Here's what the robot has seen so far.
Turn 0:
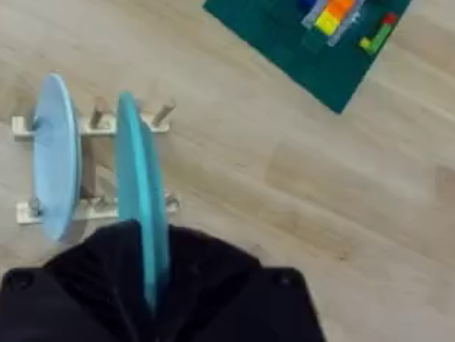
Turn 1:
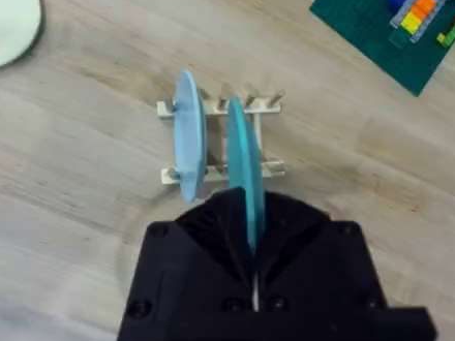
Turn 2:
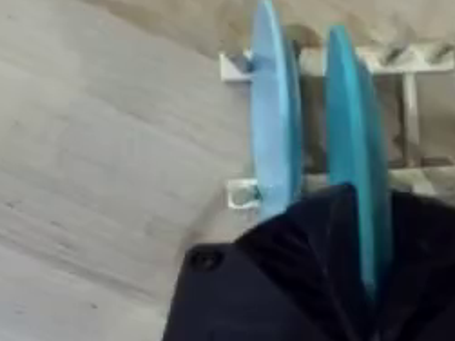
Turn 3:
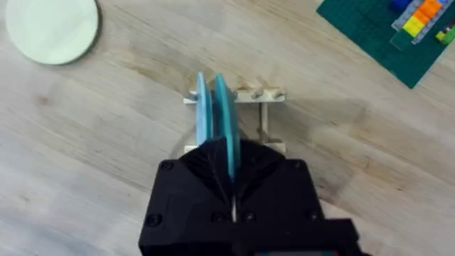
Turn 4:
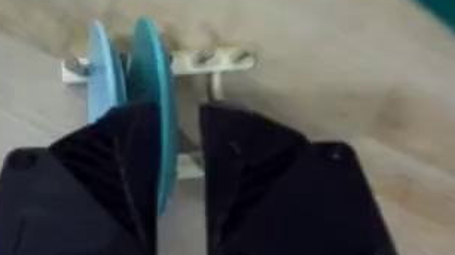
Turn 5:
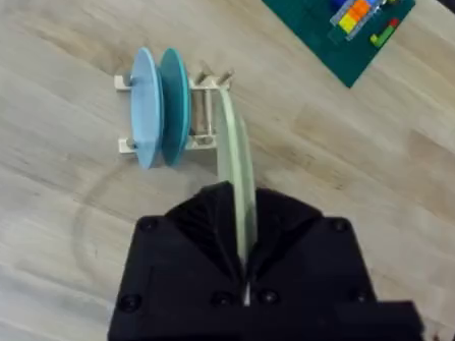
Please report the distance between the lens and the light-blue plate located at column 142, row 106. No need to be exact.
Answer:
0.36 m.
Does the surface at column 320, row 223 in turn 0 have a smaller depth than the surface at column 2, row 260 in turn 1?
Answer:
No.
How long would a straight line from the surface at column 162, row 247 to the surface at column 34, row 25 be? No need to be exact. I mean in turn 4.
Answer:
0.17 m.
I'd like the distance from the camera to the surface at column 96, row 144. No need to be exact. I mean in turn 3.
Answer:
0.34 m.
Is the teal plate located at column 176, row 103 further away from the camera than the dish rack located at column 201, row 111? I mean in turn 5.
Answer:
No.
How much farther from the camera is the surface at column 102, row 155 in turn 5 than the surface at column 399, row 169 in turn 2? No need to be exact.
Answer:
0.06 m.
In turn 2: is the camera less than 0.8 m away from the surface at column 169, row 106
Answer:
Yes.
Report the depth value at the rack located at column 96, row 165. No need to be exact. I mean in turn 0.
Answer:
0.43 m.
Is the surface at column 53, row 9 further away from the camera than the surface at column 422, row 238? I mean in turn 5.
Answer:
No.
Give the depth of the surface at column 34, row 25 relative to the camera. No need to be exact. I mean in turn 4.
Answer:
0.35 m.
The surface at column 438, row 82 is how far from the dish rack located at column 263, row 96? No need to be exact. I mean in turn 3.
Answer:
0.23 m.
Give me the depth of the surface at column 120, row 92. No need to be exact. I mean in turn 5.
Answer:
0.41 m.
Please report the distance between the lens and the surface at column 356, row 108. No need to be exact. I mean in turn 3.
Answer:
0.34 m.
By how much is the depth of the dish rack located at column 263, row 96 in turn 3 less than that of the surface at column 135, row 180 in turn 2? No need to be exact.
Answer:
0.06 m.
